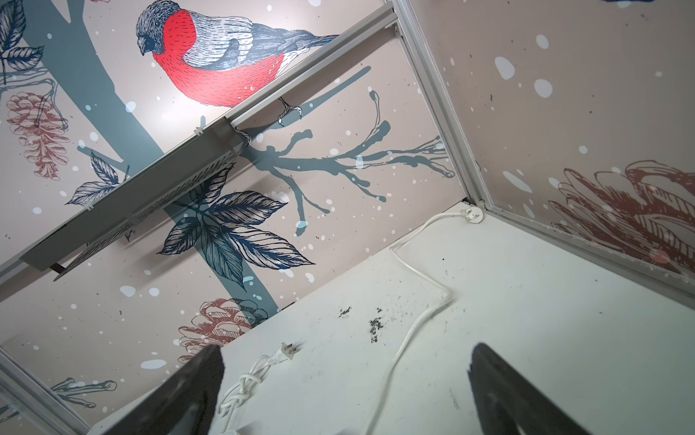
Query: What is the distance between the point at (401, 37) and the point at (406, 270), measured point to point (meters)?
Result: 0.451 metres.
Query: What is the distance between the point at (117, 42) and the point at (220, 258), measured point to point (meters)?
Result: 0.475 metres.
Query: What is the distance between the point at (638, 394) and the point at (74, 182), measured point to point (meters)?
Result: 0.937 metres.
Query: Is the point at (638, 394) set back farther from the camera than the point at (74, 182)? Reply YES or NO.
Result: NO.
